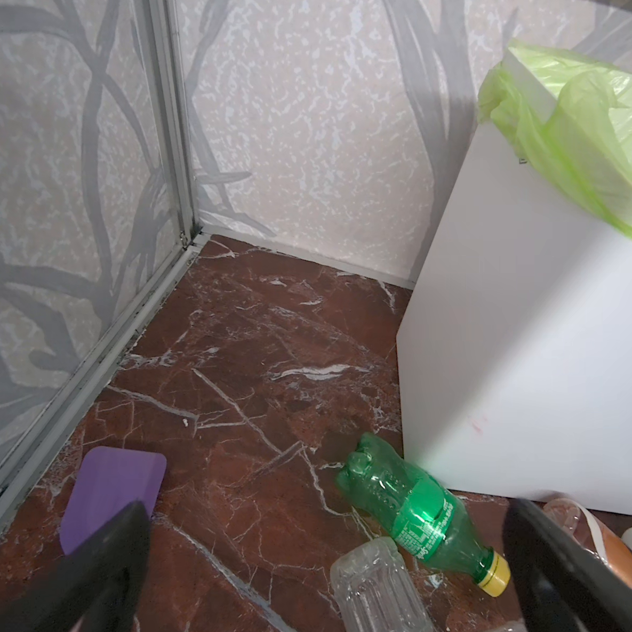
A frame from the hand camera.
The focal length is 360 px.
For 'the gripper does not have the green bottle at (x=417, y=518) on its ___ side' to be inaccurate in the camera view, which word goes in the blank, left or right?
right
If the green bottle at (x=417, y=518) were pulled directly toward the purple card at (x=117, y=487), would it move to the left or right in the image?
left
